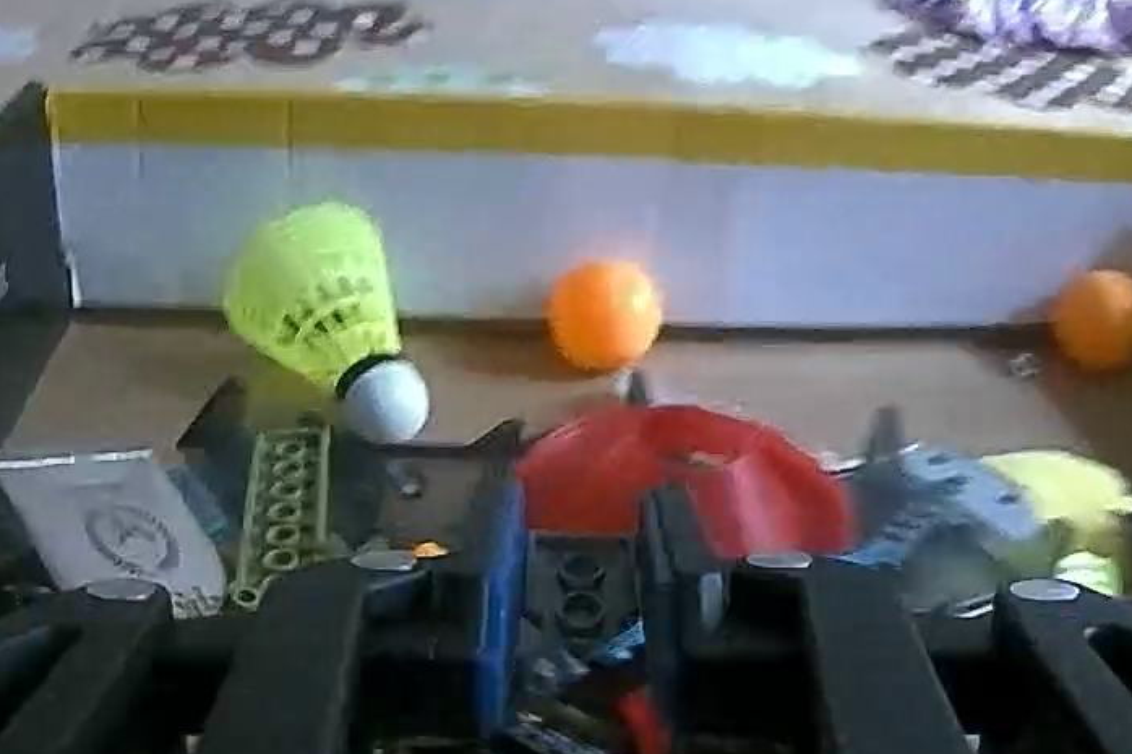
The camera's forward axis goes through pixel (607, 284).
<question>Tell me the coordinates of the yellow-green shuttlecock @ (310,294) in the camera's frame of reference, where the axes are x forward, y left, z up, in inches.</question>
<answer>(15.6, 3.6, -1.0)</answer>
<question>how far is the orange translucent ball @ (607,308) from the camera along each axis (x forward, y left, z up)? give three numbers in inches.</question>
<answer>(16.9, -0.3, -1.3)</answer>
